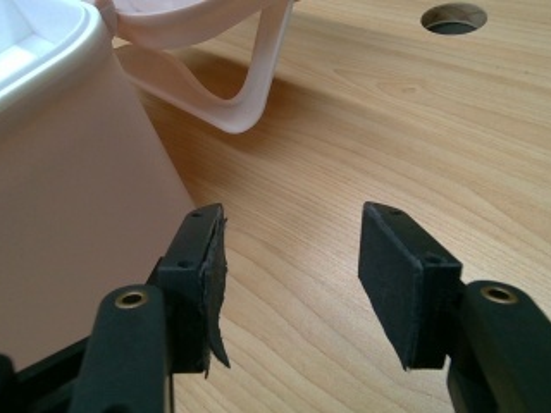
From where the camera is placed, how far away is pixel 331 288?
0.635 feet

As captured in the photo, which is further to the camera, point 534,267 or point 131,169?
point 534,267

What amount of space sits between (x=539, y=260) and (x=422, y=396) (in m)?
0.088

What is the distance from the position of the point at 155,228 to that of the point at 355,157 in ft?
0.434

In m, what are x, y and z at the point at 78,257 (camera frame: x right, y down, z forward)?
(-0.086, 0.022, 0.160)

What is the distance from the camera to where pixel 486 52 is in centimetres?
28.1

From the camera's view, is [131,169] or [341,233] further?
[341,233]

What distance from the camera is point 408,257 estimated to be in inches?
2.95

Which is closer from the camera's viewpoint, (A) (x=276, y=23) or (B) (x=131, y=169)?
(B) (x=131, y=169)

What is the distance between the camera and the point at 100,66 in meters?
0.127

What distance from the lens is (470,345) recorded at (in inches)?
2.62

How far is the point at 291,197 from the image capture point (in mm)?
233

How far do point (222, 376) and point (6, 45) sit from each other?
19.8cm

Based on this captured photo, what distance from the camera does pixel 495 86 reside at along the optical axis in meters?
0.258

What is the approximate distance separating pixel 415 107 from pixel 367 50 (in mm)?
81

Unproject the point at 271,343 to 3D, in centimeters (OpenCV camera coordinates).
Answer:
(-0.2, 6.7, 18.2)

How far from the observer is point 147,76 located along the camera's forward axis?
0.812 ft

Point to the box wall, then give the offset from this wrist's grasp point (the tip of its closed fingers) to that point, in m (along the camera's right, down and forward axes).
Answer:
[19, 224], offset (-0.099, 0.000, 0.021)
